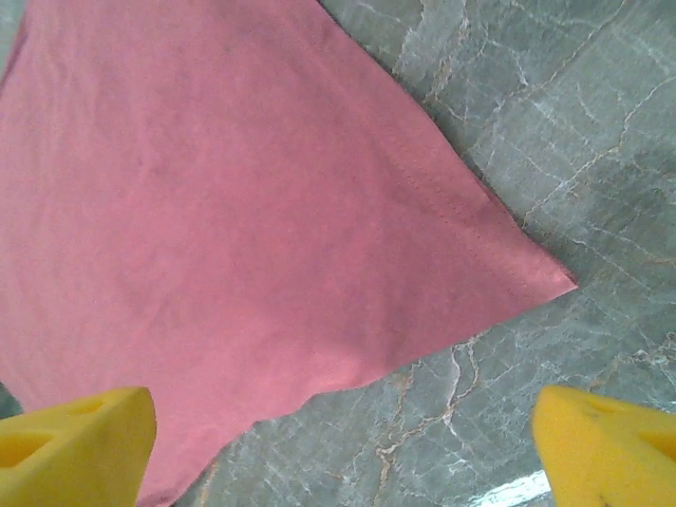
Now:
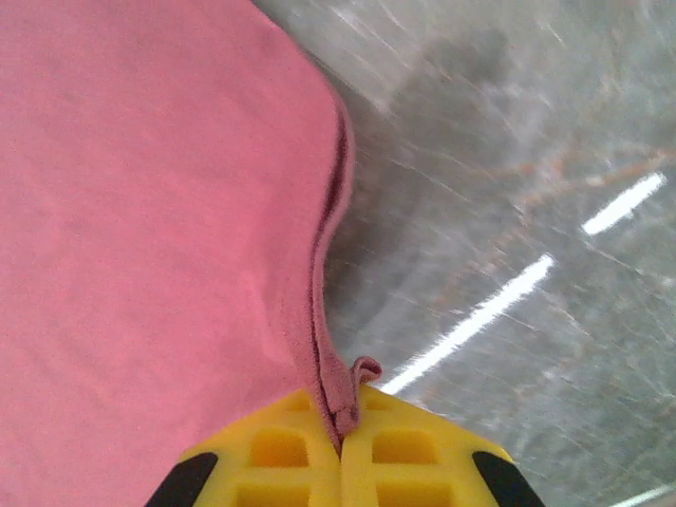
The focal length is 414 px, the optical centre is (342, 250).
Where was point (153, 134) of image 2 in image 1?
[354, 184]
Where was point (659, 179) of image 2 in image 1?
out of view
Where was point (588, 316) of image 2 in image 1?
out of view
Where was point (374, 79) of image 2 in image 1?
[560, 161]
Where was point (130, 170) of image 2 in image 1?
[327, 210]
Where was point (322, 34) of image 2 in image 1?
[518, 120]
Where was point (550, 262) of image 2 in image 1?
out of view
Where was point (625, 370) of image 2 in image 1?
out of view
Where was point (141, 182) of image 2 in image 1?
[333, 221]
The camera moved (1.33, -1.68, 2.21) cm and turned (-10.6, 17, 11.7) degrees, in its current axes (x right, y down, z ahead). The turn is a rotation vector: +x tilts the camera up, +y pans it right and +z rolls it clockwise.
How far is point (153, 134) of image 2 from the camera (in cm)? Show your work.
Same point in image 1: (354, 184)
Lens distortion: small
Corrected for the turn = (354, 184) rotated by (10.6, -17, -11.7) degrees = (203, 110)
Shift in x = 203 - 153 = 50 px
Pixels from centre = 203 - 342 = -139 px
Depth = (focal length × move right - pixels from centre × move ahead) / shift = (414 × 1.33 - (-139) × 2.21) / 50 = (550.62 - (-307.19)) / 50 = 857.81 / 50 = 17.2 cm
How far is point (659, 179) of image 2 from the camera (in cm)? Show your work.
Same point in image 1: out of view, so can't triangulate
Estimated depth ≈ 13.1 cm
